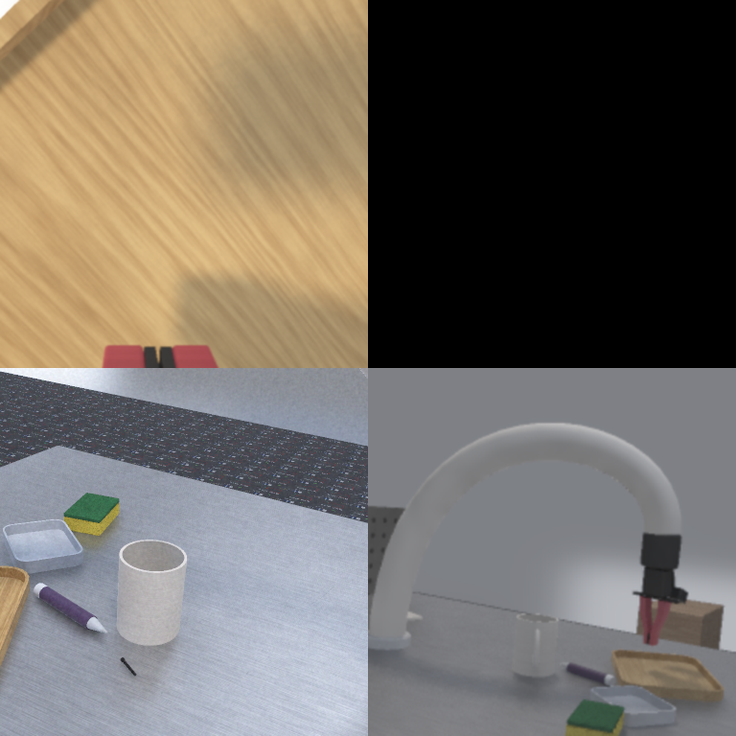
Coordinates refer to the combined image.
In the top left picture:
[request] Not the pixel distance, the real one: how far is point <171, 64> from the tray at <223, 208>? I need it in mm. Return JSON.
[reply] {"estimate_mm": 40}
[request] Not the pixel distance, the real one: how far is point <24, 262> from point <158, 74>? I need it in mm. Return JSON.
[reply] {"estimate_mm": 63}
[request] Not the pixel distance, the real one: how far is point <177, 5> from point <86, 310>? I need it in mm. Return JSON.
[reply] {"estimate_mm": 86}
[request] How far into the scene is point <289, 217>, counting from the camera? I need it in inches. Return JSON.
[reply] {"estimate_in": 5.3}
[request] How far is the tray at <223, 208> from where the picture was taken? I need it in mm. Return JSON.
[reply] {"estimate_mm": 131}
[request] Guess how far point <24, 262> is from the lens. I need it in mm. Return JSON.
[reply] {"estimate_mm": 128}
